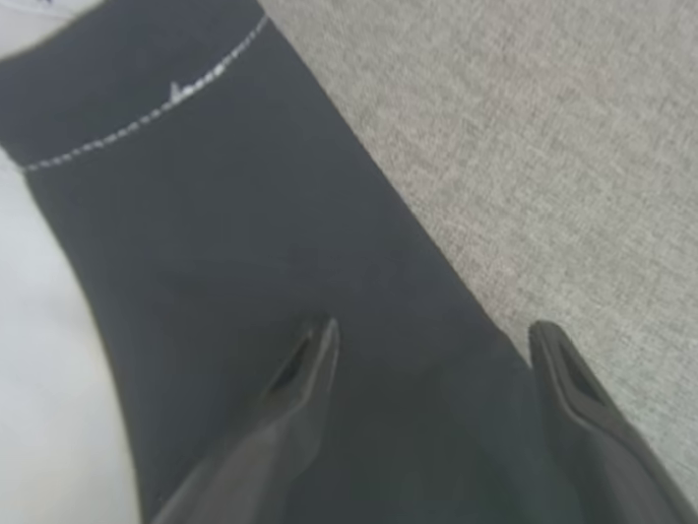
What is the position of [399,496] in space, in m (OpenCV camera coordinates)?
(0.011, 0.052, 0.104)

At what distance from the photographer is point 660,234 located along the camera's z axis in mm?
112

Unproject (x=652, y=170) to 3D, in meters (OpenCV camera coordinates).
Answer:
(0.076, -0.023, 0.114)

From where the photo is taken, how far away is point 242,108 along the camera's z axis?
11.0cm

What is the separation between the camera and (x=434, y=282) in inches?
4.26

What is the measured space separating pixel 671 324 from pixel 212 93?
12.0 cm

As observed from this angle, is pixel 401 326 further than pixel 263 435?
Yes

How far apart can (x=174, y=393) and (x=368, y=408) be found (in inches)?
1.58

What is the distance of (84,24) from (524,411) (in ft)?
0.41

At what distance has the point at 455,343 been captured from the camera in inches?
4.20

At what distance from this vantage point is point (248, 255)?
0.11 metres

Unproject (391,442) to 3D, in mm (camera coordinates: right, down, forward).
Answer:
(10, 40, 105)

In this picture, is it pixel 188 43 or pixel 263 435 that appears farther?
pixel 188 43

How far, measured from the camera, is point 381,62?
113mm

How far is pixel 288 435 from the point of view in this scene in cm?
7.9

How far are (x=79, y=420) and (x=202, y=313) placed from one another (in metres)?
0.03

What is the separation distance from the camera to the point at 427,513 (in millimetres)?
104

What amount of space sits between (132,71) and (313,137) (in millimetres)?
38

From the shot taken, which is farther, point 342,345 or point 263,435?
point 342,345

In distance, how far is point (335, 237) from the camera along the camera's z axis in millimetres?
109

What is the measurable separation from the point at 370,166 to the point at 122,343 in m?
0.06
